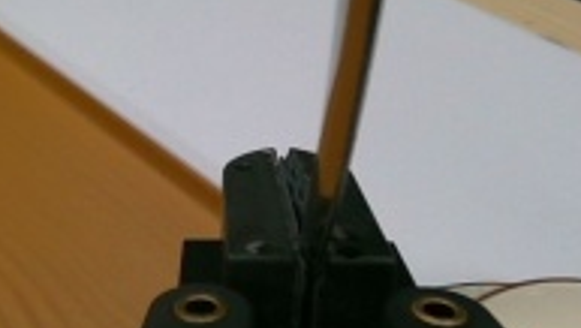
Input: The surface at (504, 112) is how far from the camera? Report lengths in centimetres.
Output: 37.2 cm, roughly.
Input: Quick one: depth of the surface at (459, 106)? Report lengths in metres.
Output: Its depth is about 0.372 m.
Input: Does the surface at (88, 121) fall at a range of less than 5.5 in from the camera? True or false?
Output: False.
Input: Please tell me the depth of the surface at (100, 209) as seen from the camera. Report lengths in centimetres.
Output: Estimated at 29.2 cm.
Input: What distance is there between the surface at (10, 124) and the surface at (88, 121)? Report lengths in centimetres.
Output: Estimated: 4.0 cm.
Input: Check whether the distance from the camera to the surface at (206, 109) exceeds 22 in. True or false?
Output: False.
